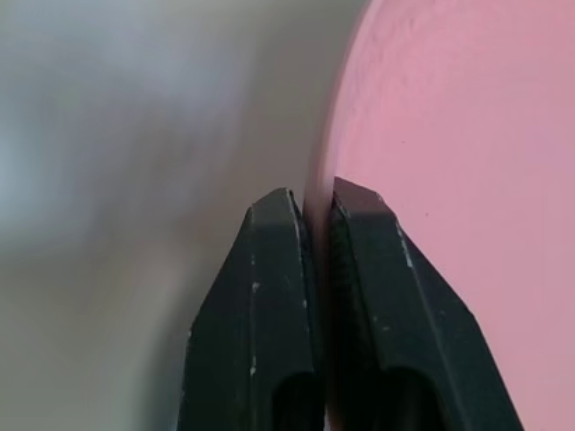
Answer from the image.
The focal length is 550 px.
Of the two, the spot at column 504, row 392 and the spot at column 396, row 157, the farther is the spot at column 396, row 157.
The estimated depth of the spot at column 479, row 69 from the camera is 15.1 cm.
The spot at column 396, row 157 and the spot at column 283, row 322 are 7.5 cm apart.
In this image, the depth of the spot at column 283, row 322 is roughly 6.4 cm.
